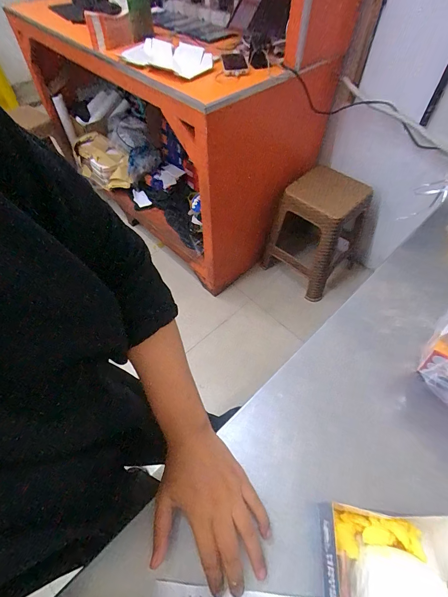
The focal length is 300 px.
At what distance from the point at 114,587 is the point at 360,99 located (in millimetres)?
1466

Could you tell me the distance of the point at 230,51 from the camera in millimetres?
1160

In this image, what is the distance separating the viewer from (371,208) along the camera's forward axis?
4.361 feet

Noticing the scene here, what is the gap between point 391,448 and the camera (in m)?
0.374

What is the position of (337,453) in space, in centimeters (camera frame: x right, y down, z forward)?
(13.7, 18.7, 36.7)

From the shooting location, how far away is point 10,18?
1548 millimetres

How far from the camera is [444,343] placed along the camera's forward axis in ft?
1.171

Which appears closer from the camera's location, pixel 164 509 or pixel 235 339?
pixel 164 509

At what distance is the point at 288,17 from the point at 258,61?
270 millimetres

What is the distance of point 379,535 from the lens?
0.291 meters

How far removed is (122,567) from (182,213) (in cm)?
158.6

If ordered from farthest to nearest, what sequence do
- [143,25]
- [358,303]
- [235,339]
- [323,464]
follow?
[235,339]
[143,25]
[358,303]
[323,464]

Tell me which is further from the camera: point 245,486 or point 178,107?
point 178,107

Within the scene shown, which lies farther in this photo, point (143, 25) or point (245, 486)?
point (143, 25)

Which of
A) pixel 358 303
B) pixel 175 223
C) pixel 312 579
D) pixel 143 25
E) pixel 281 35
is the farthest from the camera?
pixel 175 223

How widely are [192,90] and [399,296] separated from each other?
877 millimetres

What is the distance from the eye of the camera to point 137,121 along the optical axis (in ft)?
6.210

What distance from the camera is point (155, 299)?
1.185 ft

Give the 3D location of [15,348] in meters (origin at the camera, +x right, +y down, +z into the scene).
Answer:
(-0.247, 0.060, 0.360)

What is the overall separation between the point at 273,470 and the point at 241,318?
3.922 feet

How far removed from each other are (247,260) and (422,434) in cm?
147.0

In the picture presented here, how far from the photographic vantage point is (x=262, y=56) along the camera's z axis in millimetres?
1029

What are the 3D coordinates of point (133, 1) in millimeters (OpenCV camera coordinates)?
(-319, -1051, 1077)
